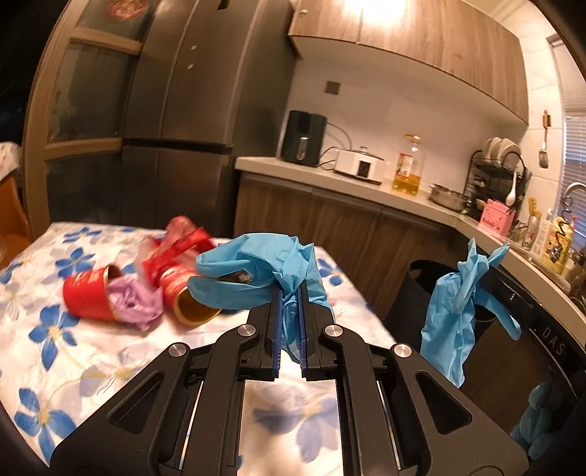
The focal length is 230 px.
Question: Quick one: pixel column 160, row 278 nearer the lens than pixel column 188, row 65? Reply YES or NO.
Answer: YES

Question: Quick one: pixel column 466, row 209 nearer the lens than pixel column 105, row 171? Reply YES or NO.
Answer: NO

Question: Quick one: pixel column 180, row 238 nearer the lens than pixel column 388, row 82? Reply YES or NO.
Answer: YES

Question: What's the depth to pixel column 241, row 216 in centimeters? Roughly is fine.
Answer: 100

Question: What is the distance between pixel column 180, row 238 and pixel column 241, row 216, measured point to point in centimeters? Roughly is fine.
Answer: 74

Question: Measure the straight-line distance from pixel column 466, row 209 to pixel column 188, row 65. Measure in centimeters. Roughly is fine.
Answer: 171

